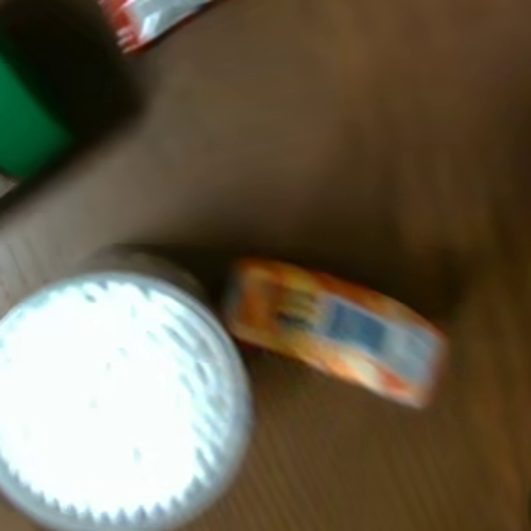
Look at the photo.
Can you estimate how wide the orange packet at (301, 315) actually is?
32 mm
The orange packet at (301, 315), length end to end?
79 mm
